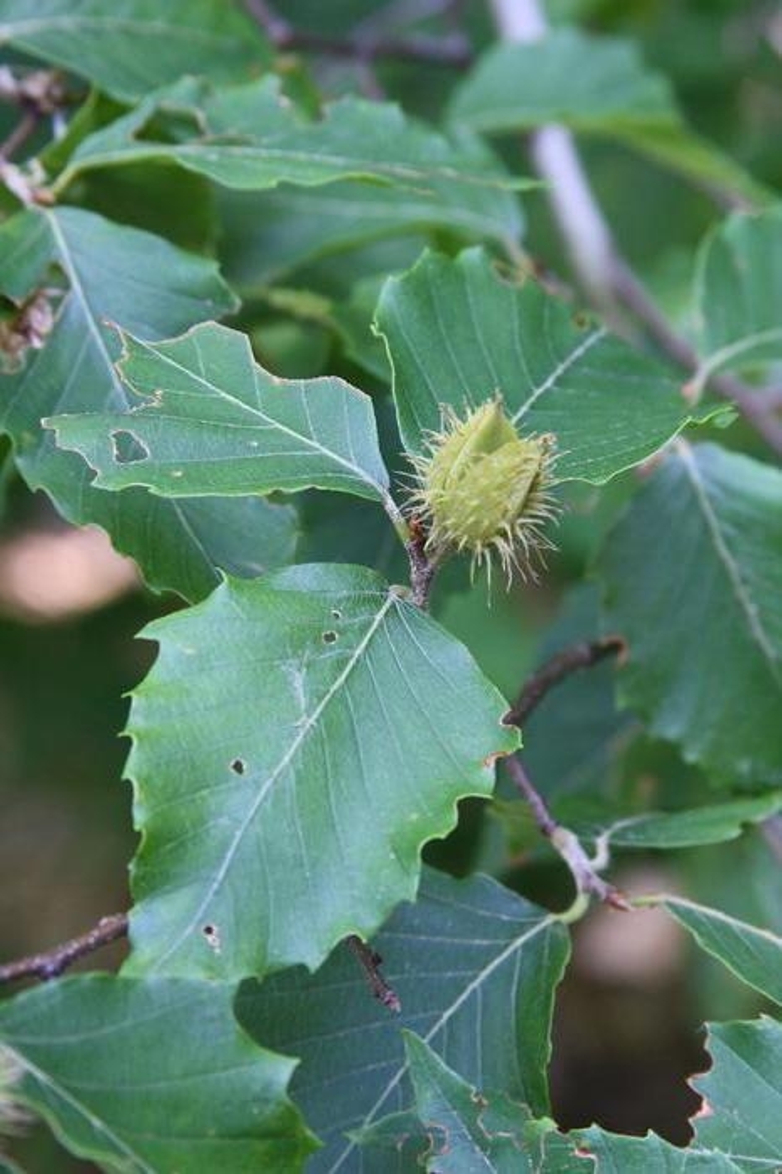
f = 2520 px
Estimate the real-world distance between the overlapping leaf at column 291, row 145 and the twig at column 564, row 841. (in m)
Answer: 0.123 metres
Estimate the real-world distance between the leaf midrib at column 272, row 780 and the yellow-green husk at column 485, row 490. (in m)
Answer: 0.050 metres
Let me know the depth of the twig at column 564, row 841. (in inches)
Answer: 15.0 inches
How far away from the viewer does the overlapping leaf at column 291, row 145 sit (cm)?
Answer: 41.3 centimetres
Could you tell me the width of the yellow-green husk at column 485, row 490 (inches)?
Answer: 0.8 inches
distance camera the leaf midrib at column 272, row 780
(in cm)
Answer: 33.5 centimetres
